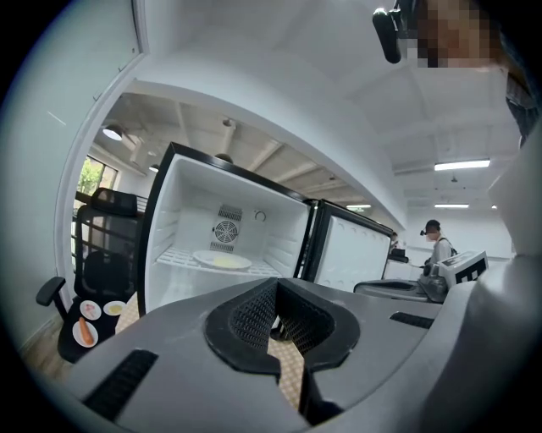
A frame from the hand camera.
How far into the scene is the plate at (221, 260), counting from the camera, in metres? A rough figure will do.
0.34m
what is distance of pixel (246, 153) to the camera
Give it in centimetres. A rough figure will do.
384cm
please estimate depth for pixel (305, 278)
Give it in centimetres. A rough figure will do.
33cm
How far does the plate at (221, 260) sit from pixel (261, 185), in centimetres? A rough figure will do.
24cm
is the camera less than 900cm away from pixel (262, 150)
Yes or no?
yes
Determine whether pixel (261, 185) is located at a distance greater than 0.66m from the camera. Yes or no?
no
